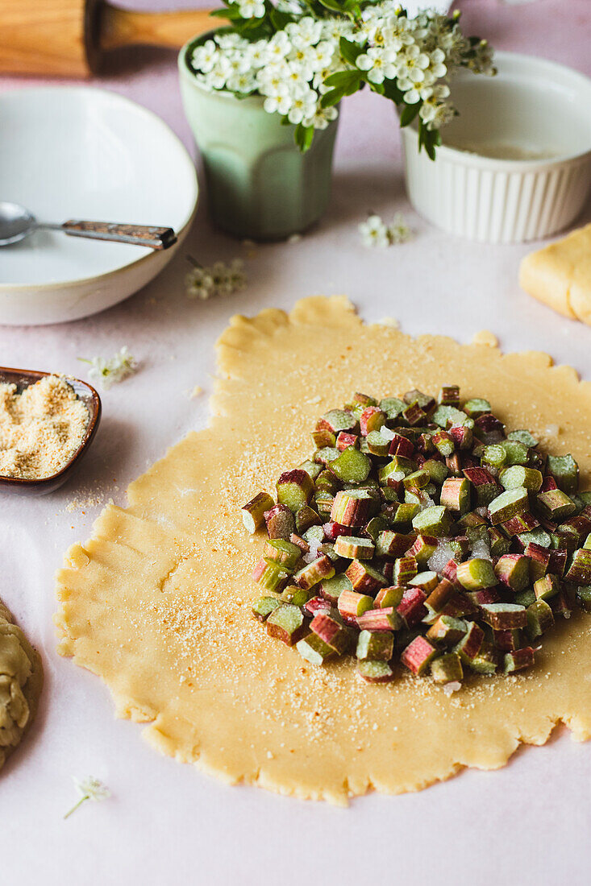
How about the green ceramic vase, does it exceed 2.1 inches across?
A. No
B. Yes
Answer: B
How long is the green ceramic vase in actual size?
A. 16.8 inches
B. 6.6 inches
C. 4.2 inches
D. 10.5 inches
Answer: C
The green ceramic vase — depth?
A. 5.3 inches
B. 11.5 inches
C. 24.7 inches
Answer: C
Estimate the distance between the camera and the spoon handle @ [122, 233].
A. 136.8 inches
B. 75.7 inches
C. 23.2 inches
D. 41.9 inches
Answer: C
